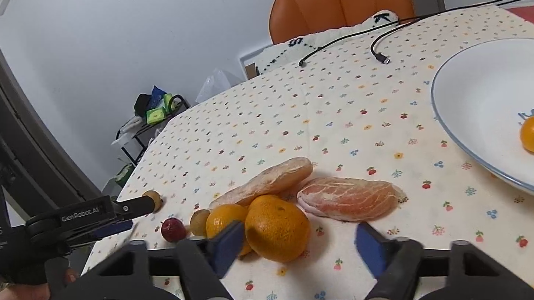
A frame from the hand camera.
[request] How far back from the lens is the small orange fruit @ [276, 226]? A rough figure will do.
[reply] 6 inches
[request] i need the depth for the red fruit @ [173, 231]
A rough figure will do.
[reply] 9 inches
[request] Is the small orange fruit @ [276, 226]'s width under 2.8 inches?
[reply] Yes
